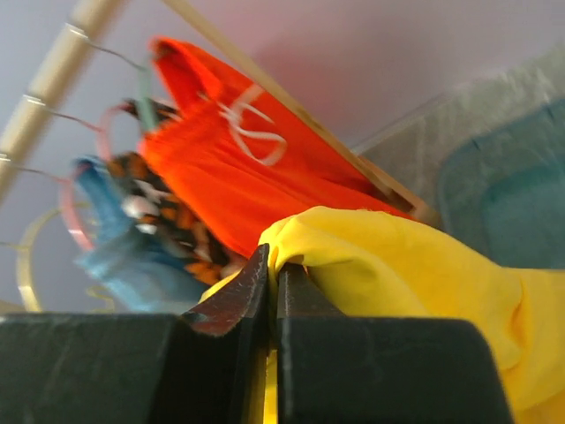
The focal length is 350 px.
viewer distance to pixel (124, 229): 367 mm
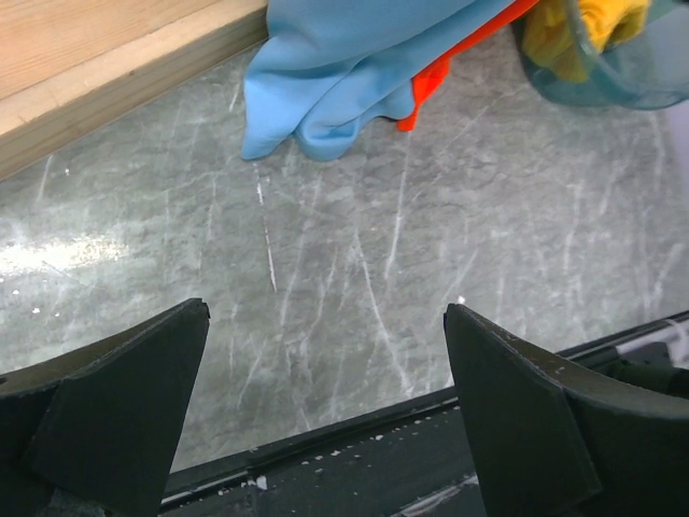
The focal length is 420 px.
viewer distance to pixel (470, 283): 397 mm
